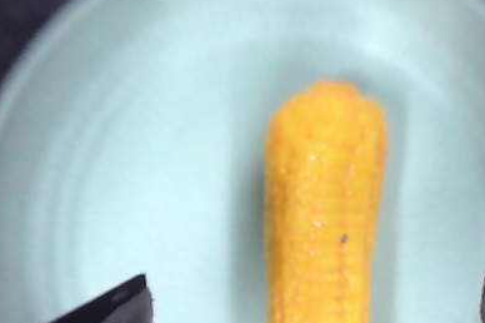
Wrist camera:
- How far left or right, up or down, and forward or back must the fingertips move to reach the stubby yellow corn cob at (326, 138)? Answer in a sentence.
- To bring the fingertips to the stubby yellow corn cob, the gripper must move 0.003 metres to the right, 0.022 metres up and 0.049 metres forward.
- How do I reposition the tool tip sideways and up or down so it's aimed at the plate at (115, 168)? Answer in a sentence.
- The planar move that aligns the end effector with the plate is 0.073 metres to the left and 0.003 metres up.
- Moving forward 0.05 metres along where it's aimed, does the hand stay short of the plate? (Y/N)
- Y
